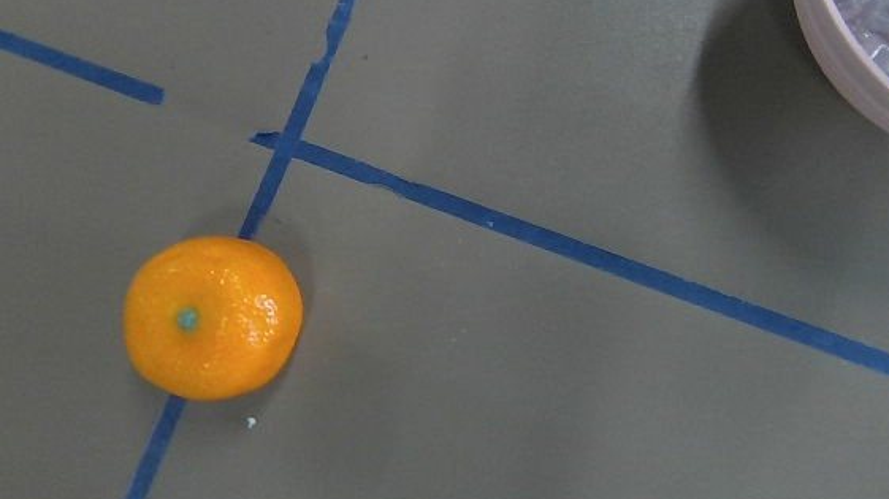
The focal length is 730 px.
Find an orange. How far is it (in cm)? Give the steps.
Pixel: (213, 308)
Edge pixels: (213, 236), (213, 398)
Apparent size = 398 - 236 = 162 px
True size ~ 7.0 cm
Depth = focal length * true size / apparent size = 730 * 7.0 / 162 = 31.5 cm
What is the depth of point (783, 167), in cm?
36.2
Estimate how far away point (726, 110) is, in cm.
36.8
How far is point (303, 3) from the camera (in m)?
0.387
